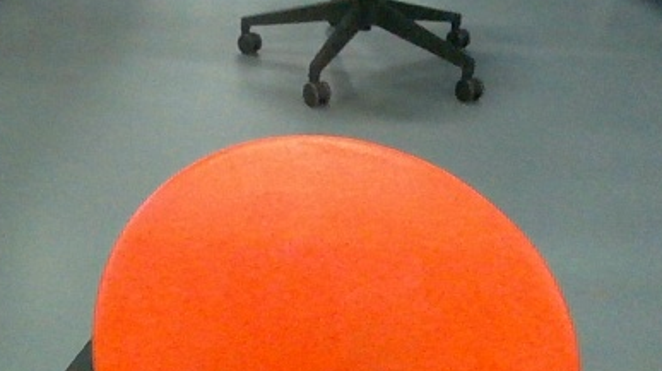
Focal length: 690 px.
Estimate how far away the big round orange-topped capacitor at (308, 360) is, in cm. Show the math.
True size ~ 4.5 cm
Endpoints: (94, 360), (580, 360)
Size in the image = 580 - 94 = 486 px
Distance from the camera = focal length * true size / size in the image = 690 * 4.5 / 486 = 6.4 cm
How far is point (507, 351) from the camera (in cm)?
6.3
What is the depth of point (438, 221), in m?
0.068
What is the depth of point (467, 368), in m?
0.062
